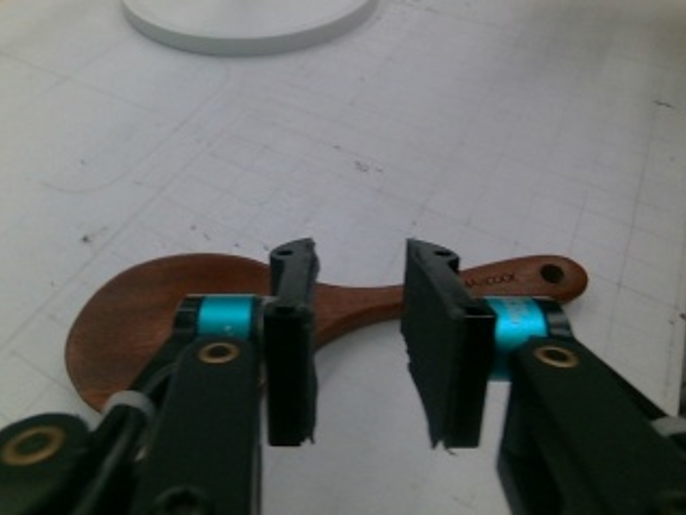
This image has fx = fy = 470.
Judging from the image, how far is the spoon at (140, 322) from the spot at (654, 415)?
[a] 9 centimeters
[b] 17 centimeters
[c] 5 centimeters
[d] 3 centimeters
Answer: b
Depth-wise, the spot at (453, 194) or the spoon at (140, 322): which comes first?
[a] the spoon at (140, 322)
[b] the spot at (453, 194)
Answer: a
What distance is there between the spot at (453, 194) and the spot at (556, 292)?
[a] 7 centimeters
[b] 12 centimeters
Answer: a
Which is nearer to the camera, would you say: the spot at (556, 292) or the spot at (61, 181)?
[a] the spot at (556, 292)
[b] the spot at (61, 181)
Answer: a
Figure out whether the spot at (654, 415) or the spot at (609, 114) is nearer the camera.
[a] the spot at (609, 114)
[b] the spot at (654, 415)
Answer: b
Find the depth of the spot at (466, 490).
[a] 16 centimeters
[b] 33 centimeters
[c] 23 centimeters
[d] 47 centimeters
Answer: a
